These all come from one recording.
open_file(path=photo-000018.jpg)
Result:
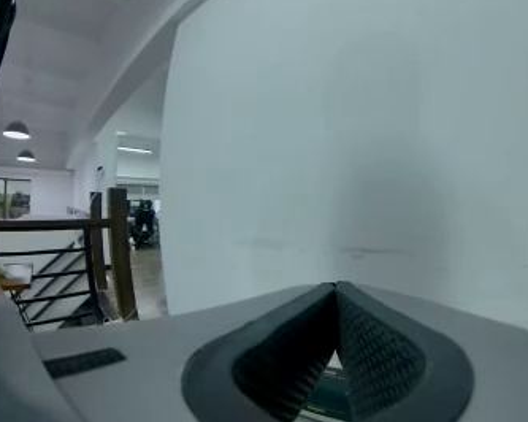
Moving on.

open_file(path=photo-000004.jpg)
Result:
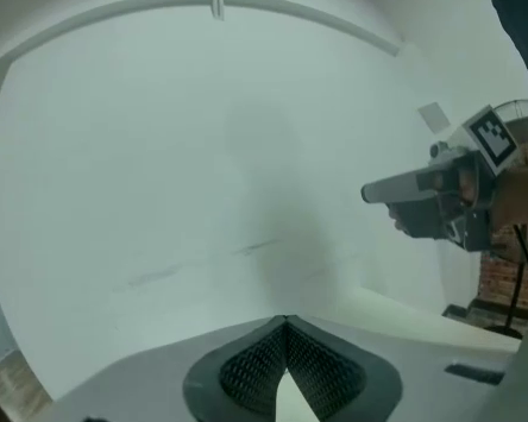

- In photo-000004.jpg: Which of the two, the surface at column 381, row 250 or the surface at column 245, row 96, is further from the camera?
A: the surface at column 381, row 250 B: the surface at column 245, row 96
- A
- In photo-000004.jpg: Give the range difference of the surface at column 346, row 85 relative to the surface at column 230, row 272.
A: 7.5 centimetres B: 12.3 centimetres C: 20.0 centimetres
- C
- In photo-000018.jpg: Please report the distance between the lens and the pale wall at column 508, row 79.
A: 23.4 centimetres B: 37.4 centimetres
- A
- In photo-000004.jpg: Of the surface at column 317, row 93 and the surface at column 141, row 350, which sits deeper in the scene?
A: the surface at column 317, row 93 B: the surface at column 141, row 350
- A
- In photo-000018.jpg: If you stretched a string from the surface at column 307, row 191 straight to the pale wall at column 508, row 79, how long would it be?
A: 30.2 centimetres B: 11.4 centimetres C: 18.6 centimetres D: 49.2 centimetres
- D
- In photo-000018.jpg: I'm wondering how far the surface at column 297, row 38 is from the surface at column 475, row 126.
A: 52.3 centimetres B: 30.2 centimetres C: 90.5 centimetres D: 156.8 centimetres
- A
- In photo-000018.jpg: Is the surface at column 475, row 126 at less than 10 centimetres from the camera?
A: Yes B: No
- B
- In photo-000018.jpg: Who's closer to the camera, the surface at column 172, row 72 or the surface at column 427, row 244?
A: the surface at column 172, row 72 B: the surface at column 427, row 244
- B
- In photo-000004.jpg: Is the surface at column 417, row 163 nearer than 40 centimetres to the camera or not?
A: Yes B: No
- B
